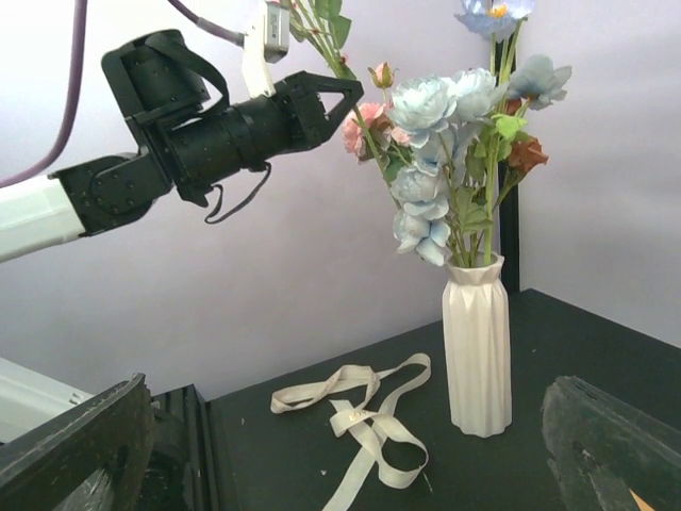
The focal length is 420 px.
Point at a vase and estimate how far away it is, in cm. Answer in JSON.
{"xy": [474, 297], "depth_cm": 49.0}
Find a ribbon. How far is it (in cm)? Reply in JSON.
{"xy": [351, 417], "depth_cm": 57.8}
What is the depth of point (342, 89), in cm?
41.4
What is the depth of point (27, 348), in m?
0.666
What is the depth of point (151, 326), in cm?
72.4
